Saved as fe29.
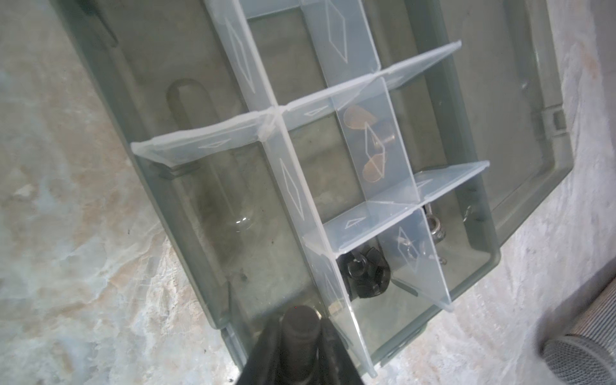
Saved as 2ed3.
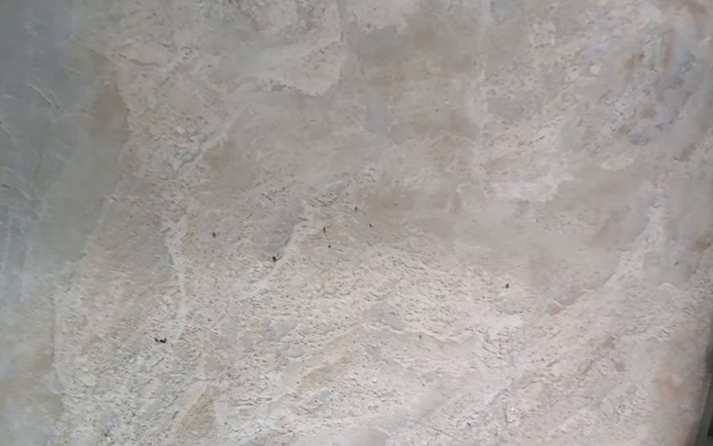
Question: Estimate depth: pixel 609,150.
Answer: Maybe 25.5 centimeters.

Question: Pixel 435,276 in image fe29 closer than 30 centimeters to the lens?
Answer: yep

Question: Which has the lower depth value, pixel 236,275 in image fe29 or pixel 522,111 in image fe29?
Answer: That's pixel 236,275 in image fe29.

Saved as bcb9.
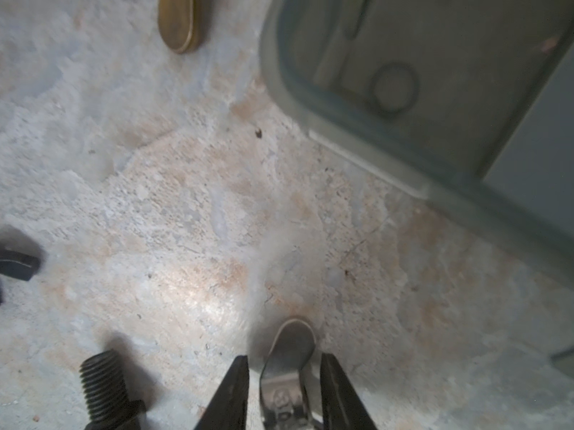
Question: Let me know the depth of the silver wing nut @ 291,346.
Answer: The camera is 9.3 centimeters from the silver wing nut @ 291,346.

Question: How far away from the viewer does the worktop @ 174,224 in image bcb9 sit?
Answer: It's roughly 9.8 centimeters from the lens.

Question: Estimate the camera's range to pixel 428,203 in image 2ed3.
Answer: Its depth is about 24.8 centimeters.

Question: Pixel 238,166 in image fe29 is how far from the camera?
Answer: It's about 14.7 centimeters away.

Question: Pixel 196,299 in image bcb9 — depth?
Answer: 10.1 centimeters or so.

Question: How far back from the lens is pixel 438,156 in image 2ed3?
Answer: That's 25.2 centimeters.

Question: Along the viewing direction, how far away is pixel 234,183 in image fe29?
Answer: 14.7 centimeters or so.

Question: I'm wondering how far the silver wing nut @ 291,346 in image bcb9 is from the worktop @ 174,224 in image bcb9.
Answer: Just about 6.6 centimeters.

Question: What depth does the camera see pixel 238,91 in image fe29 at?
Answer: Depth: 14.5 centimeters.

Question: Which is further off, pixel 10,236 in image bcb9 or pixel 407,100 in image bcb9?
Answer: Probably pixel 10,236 in image bcb9.

